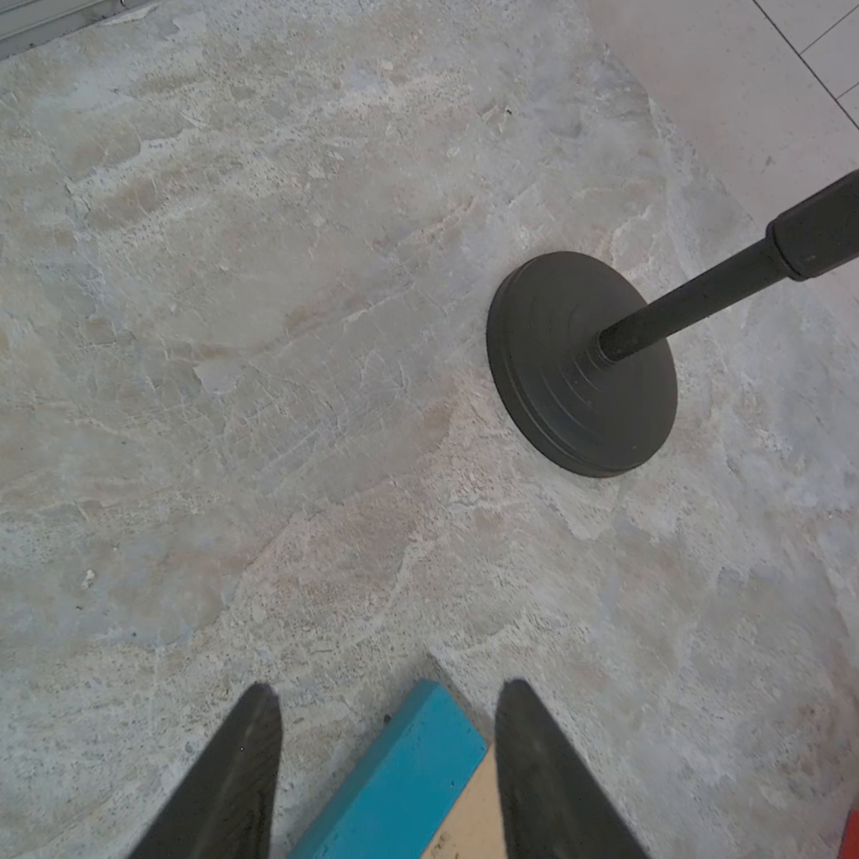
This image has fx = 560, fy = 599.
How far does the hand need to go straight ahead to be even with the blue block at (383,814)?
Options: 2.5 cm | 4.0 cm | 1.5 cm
4.0 cm
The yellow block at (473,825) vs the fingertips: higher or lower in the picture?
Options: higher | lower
lower
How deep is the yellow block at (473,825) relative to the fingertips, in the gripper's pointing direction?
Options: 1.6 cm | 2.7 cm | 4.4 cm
4.4 cm
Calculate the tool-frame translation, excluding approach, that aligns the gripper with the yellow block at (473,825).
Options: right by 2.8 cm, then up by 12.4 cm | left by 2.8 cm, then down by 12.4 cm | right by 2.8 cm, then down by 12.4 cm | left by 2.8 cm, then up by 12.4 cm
right by 2.8 cm, then down by 12.4 cm
